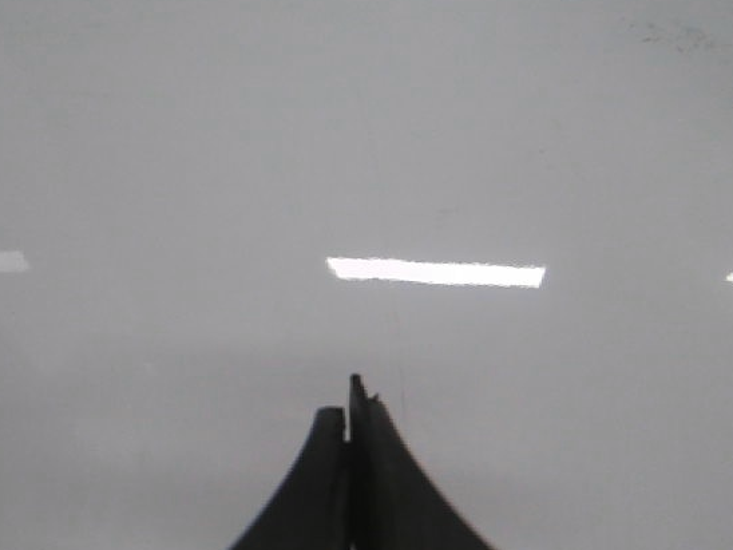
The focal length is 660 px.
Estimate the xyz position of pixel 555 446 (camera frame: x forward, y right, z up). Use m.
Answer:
(0.316, 0.089, -0.081)

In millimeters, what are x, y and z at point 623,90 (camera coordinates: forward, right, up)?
(332, 127, 91)

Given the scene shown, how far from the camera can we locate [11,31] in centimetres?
33.2

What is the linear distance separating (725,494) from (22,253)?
35.6 centimetres

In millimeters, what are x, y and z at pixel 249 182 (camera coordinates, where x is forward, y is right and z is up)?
(326, -58, 46)

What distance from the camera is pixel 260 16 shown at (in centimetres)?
33.4

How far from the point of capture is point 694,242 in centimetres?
32.5

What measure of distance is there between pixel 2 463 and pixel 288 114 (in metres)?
0.221

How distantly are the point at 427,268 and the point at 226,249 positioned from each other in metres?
0.099

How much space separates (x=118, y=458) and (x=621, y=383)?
0.798 ft

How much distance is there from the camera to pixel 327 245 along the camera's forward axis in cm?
32.4

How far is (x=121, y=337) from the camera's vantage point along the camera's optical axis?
1.049 feet

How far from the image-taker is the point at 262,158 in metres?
0.327

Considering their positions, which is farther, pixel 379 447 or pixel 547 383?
pixel 547 383

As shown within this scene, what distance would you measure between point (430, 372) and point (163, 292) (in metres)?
0.136

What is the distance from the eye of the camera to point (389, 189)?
327mm

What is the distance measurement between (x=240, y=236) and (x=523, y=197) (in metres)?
0.141

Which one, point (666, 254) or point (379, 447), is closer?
point (379, 447)

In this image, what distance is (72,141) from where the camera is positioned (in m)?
0.328

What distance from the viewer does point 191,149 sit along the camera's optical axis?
0.328 m

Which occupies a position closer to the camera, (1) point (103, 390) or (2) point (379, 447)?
(2) point (379, 447)
